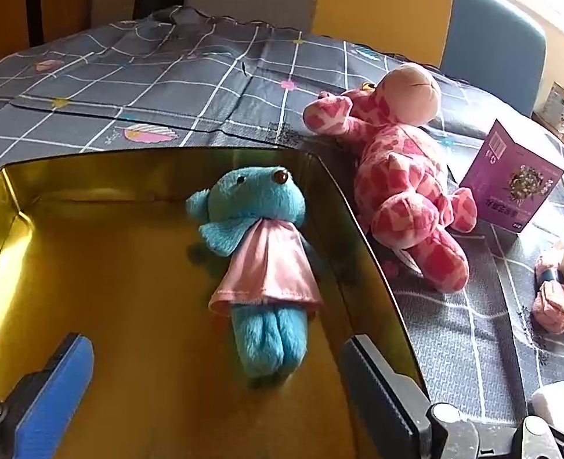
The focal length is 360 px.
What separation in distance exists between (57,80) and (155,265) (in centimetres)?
44.9

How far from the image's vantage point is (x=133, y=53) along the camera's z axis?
618mm

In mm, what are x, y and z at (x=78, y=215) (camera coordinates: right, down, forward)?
(-172, -13, 269)

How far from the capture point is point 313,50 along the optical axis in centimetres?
69.2

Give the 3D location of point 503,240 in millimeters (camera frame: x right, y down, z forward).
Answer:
(292, 12, 400)

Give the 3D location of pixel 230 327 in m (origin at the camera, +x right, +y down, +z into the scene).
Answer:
(-0.033, 0.064, 0.227)

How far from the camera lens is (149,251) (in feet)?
0.85

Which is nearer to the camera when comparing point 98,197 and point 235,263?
point 235,263

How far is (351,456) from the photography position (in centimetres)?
17.9

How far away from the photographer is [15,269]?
21.7cm

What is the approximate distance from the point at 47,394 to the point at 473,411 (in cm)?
26.9

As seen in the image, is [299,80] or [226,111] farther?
[299,80]

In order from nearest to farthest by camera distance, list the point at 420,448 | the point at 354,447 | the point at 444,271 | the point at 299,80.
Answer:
the point at 420,448 → the point at 354,447 → the point at 444,271 → the point at 299,80

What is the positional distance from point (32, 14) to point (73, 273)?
42.84 inches

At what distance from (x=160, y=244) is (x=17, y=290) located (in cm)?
11.9

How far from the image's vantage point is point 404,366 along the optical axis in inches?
7.05

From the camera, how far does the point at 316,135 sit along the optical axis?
0.45m

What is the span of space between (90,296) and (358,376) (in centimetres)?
19.6

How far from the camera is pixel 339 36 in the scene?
34.14 inches

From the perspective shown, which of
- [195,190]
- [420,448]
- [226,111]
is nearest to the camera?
[420,448]

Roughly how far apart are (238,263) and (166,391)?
89 millimetres

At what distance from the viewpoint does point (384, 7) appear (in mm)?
817

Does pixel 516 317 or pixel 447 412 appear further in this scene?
pixel 516 317
